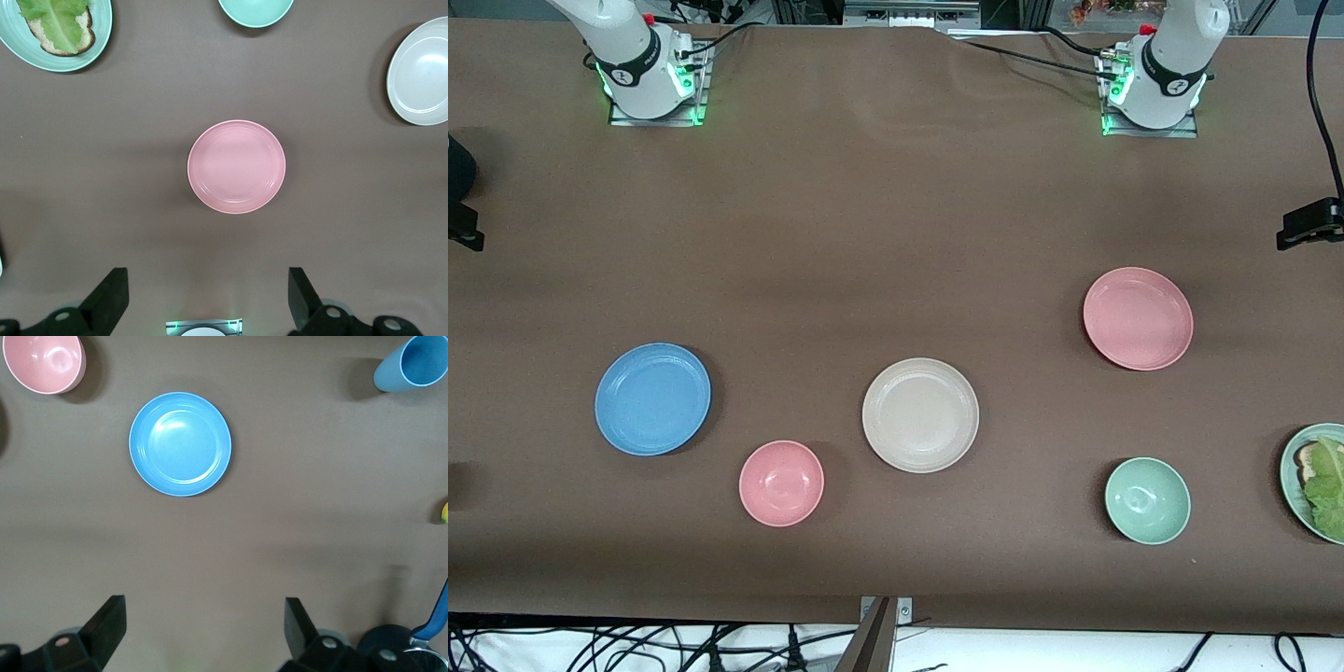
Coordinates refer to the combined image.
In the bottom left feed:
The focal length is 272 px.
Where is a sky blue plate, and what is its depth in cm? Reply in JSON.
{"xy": [180, 443], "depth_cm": 54.1}
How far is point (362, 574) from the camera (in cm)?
60.0
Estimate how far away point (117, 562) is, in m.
0.604
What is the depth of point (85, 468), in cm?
56.2
